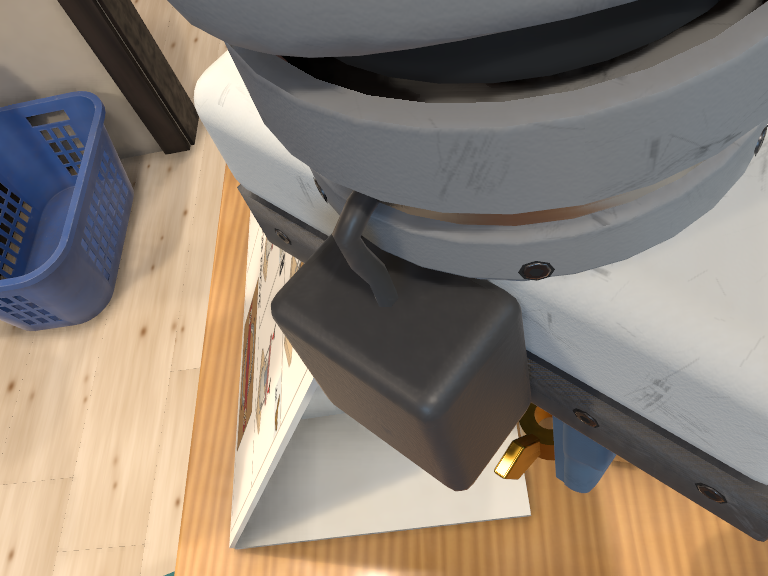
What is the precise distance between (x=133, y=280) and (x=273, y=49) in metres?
1.845

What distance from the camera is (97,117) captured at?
5.703ft

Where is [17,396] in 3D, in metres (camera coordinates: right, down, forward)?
(-0.859, 0.254, 1.690)

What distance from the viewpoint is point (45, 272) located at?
151.0 cm

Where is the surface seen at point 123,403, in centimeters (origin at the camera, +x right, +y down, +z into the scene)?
(-58.3, 25.8, 161.2)

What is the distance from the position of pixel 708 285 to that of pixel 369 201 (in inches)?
1.57

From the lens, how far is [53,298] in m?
1.621

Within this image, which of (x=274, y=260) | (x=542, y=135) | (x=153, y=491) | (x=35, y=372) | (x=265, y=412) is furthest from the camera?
(x=35, y=372)

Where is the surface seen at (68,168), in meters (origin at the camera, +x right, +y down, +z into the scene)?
(-0.912, -0.345, 2.082)

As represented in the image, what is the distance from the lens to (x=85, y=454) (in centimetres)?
156.4

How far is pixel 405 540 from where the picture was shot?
44.6 cm

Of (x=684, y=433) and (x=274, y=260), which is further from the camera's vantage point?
(x=274, y=260)

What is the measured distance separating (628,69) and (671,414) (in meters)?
0.047

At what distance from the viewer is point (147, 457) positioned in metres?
1.526

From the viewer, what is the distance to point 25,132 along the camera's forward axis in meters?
1.892

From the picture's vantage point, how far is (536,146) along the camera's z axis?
6.3 cm

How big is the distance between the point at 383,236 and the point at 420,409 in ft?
0.073

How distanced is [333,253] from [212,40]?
2.343 m

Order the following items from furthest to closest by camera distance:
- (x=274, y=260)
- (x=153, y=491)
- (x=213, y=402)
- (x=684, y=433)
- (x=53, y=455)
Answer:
(x=53, y=455) > (x=153, y=491) > (x=213, y=402) > (x=274, y=260) > (x=684, y=433)

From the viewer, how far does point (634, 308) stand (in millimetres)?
84

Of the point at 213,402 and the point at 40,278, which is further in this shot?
the point at 40,278

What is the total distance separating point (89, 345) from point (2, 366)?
0.230m

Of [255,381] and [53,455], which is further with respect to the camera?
[53,455]
